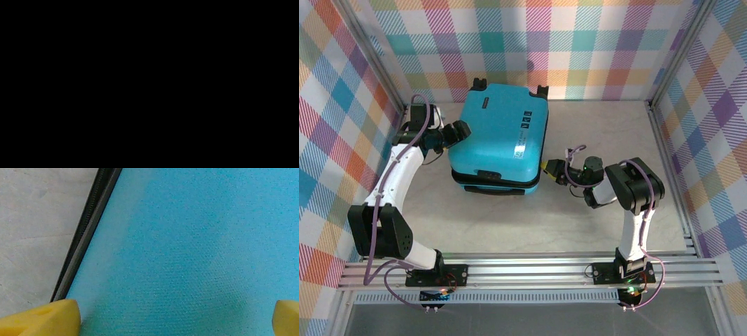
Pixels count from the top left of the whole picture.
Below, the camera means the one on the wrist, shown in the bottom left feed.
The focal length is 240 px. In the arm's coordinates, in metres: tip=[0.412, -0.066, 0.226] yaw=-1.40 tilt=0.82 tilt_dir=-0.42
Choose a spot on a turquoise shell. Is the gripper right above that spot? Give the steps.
Turquoise shell: pixel (227, 229)
Where the gripper would land: (173, 311)
Error right in the image ≈ 0.027 m
Error up in the image ≈ 0.036 m
Image right, in the arm's axes = (cos(yaw), sin(yaw)) = (cos(-1.40), sin(-1.40)) = (0.170, -0.985)
Image up, in the arm's axes = (-sin(yaw), cos(yaw)) = (0.985, 0.170)
Move = error right × image right + error up × image up = 0.027 × (0.170, -0.985) + 0.036 × (0.985, 0.170) = (0.040, -0.020) m
Target = tip + move = (0.412, -0.066) + (0.040, -0.020) = (0.452, -0.086) m
Length of the move = √(0.040² + (-0.020)²) = 0.045 m
Lined up (within 0.02 m)? 0.045 ≥ 0.02, so no
